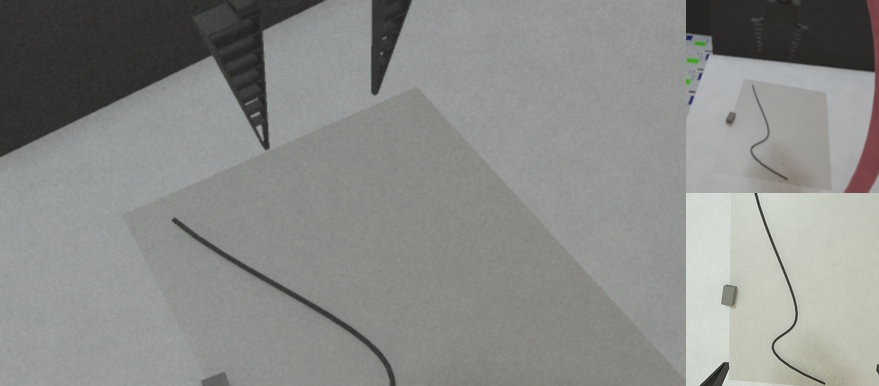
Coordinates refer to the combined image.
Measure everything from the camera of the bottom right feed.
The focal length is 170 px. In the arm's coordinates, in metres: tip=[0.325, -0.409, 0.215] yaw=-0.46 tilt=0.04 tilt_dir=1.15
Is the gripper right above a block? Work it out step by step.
Block: at (729, 295)
Spot straight below the gripper: (790, 286)
Offset right in the picture ≈ -0.123 m
Offset up in the picture ≈ -0.014 m
Picture right, in the arm's axes = (cos(yaw), sin(yaw)) = (cos(-0.46), sin(-0.46)) = (0.896, -0.444)
Picture up, in the arm's axes = (-sin(yaw), cos(yaw)) = (0.444, 0.896)
Move = offset right × picture right + offset up × picture up = -0.123 × (0.896, -0.444) + (-0.014) × (0.444, 0.896) = (-0.116, 0.042) m
Target = tip + move = (0.325, -0.409) + (-0.116, 0.042) = (0.209, -0.367) m
Distance to move = √((-0.116)² + 0.042²) = 0.123 m
Lined up (within 0.02 m)? 0.123 ≥ 0.02, so no
